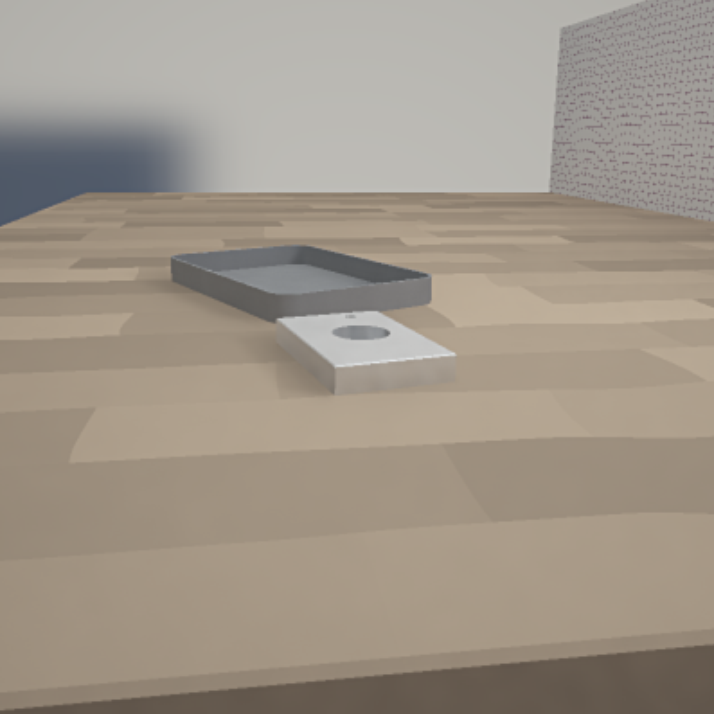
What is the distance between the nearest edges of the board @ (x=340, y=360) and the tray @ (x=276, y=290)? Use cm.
3.1

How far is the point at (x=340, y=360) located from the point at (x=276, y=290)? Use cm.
18.8

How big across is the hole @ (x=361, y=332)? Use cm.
2.6

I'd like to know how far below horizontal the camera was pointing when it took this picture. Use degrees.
16

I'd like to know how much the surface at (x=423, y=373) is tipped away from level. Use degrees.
90

